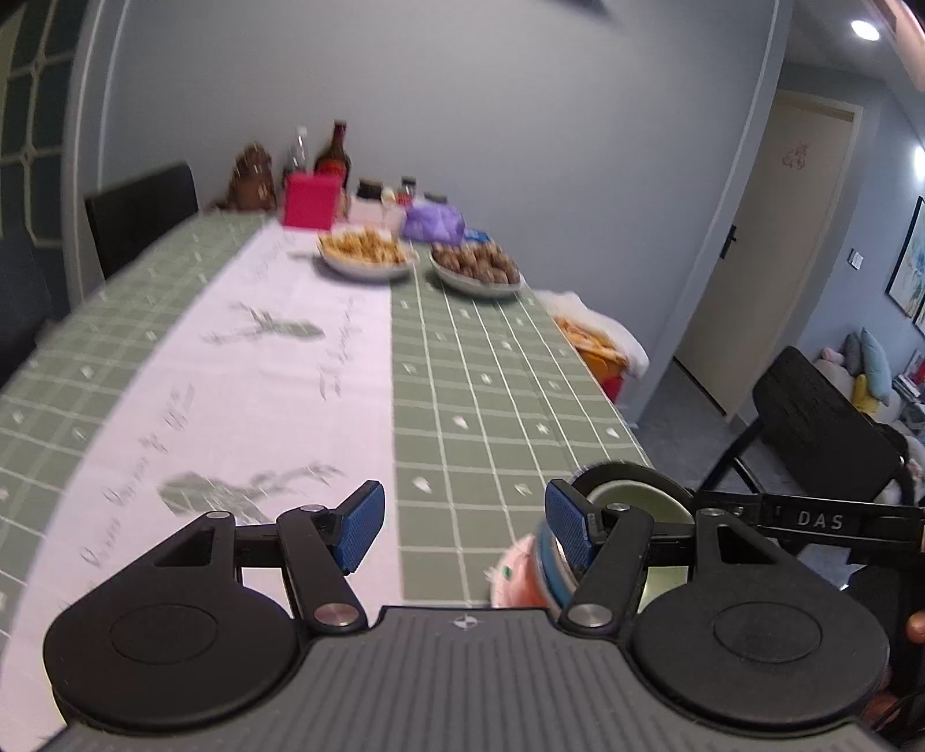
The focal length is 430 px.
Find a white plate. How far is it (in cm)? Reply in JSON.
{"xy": [454, 280], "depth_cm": 73.9}
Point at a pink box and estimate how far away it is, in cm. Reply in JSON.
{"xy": [313, 196], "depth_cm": 84.2}
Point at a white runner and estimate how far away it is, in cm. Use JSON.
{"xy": [258, 410], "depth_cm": 39.2}
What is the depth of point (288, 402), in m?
0.41
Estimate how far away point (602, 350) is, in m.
1.10
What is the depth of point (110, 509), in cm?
24.6
